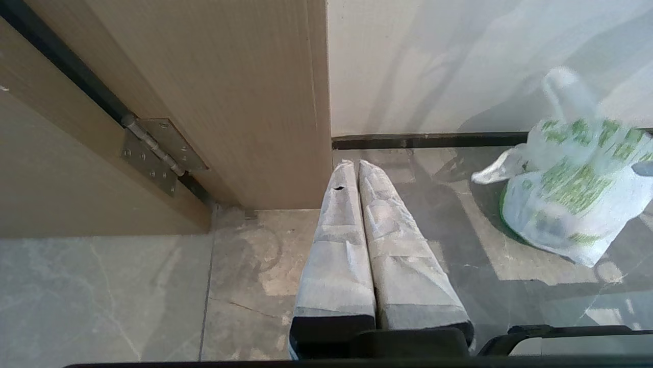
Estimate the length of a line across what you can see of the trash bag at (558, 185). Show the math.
Physical span ≈ 26.0 cm
Edges: (518, 233), (613, 120)
Span in the image = sqrt((613 - 518)^2 + (233 - 120)^2) = 148 px
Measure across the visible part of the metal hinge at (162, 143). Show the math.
Physical span ≈ 7.7 cm
Edges: (134, 167), (178, 131)
Span in the image = sqrt((178 - 134)^2 + (167 - 131)^2) = 57 px
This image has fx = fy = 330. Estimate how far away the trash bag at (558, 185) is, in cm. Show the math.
Depth = focal length * physical span / span in the image = 330 * 26.0 / 148 = 58.0 cm
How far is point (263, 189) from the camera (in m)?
0.63
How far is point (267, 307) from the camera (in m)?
0.66
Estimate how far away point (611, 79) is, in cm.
59.7
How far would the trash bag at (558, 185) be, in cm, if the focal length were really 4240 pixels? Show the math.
Depth = focal length * physical span / span in the image = 4240 * 26.0 / 148 = 744.9 cm
